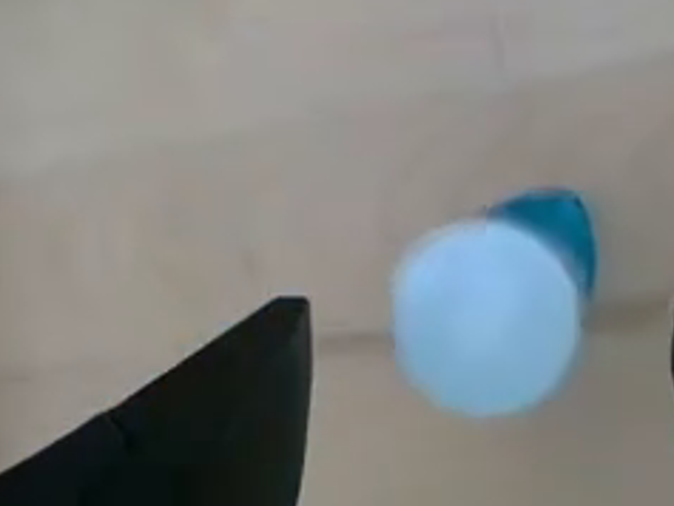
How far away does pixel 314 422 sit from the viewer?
0.197 m

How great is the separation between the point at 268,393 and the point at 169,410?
0.012 meters

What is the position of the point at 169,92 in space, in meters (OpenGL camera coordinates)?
(-0.036, 0.035, -0.201)

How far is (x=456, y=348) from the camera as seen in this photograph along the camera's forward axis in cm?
10.6

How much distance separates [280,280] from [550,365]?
0.099m

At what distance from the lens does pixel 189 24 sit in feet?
0.652

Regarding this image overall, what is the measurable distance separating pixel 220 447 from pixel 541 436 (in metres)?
0.124

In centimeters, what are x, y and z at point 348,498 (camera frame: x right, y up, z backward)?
(0.3, -5.0, -19.6)

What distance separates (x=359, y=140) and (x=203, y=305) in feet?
0.160

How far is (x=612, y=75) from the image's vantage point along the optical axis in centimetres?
17.9

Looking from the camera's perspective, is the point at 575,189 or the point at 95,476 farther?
the point at 575,189

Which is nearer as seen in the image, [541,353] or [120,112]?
[541,353]

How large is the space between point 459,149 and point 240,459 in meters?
0.119

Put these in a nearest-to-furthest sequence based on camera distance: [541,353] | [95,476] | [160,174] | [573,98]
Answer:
[95,476]
[541,353]
[573,98]
[160,174]

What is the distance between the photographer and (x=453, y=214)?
0.188 metres

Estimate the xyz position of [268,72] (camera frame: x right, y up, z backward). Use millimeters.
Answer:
(-14, 39, -195)

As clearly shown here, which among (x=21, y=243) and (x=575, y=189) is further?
(x=21, y=243)

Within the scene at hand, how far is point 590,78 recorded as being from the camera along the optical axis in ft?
0.590

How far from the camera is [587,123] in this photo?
180 millimetres

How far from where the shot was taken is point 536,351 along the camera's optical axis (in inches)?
4.12

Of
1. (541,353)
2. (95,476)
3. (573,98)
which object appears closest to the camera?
(95,476)

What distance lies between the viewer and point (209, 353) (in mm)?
89

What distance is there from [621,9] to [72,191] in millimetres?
124
